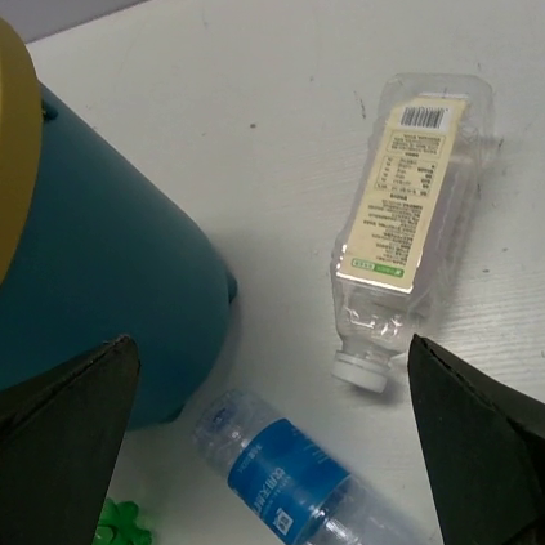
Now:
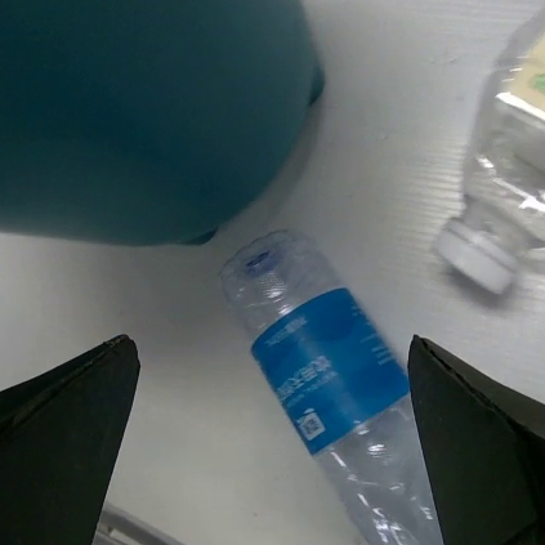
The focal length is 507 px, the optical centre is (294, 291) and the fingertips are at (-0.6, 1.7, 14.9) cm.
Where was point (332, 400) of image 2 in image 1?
[291, 496]
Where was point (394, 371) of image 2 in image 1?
[332, 464]
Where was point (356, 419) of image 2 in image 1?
[311, 505]
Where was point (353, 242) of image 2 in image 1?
[282, 386]
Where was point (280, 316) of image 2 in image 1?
[242, 448]
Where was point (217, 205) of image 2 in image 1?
[182, 384]
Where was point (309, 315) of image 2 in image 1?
[263, 441]
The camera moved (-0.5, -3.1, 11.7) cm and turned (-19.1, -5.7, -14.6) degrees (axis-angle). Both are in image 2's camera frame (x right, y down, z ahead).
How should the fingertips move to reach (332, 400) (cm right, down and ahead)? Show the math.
In image 1: (291, 496)
Lens distortion: small
Corrected for the turn = (291, 496) rotated by (19.1, 5.7, 14.6) degrees = (313, 318)
Disparity in y = 318 - 400 = -82 px
Pixels from centre = 318 - 291 = 27 px
Depth = (focal length * move down - pixels from centre * move ahead) / disparity = (507 * (-3.1) - 27 * 11.7) / (-82) = (-1571.7 - 315.9) / (-82) = -1887.6 / (-82) = 23.0 cm
Right of the camera = (x - centre x) * depth / focal length = (332 - 294) * 23.0 / 507 = 1.7 cm
Down from the camera = (y - centre y) * depth / focal length = (400 - 291) * 23.0 / 507 = 4.9 cm
From the fingertips = (right, down, depth) - fingertips = (1.7, 4.9, 23.0) - (-0.6, 1.7, 14.9) = (2.3, 3.2, 8.1) cm
Between the fingers? no
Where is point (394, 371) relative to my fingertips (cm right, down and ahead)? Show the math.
In image 1: (332, 464)
Lens distortion: small
Corrected for the turn = (332, 464) rotated by (19.1, 5.7, 14.6) degrees = (358, 301)
Disparity in y = 301 - 371 = -70 px
Pixels from centre = 301 - 291 = 10 px
Depth = (focal length * move down - pixels from centre * move ahead) / disparity = (507 * (-3.1) - 10 * 11.7) / (-70) = (-1571.7 - 117) / (-70) = -1688.7 / (-70) = 24.1 cm
Right of the camera = (x - centre x) * depth / focal length = (394 - 294) * 24.1 / 507 = 4.8 cm
Down from the camera = (y - centre y) * depth / focal length = (371 - 291) * 24.1 / 507 = 3.8 cm
From the fingertips = (right, down, depth) - fingertips = (4.8, 3.8, 24.1) - (-0.6, 1.7, 14.9) = (5.4, 2.1, 9.2) cm
Between the fingers? no
